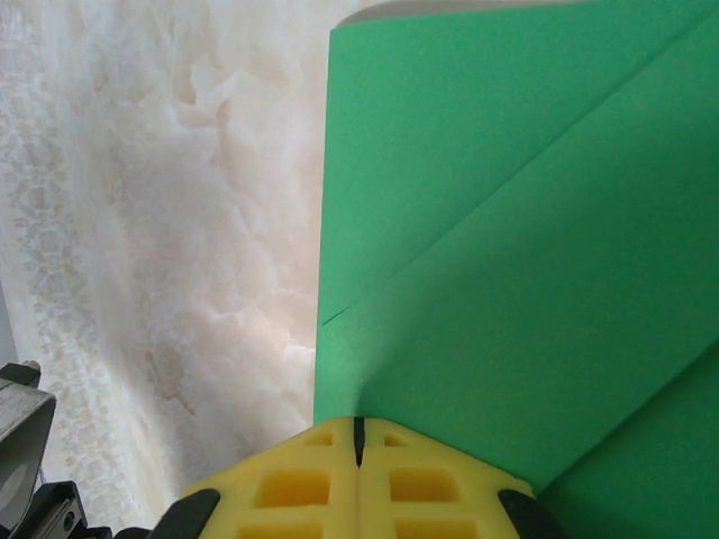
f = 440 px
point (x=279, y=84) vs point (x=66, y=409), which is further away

Point (x=66, y=409)

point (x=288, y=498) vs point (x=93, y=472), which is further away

Point (x=93, y=472)

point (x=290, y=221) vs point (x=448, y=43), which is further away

Point (x=290, y=221)

